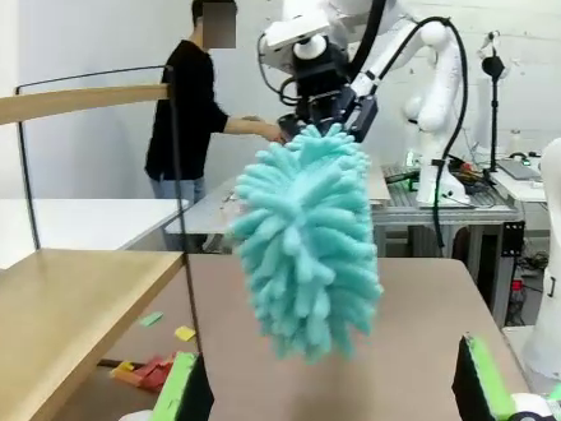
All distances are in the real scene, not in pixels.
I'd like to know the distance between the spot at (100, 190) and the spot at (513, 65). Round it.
2.7 meters
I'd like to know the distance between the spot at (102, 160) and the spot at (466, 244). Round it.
1.9 meters
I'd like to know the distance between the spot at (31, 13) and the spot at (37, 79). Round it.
0.3 meters
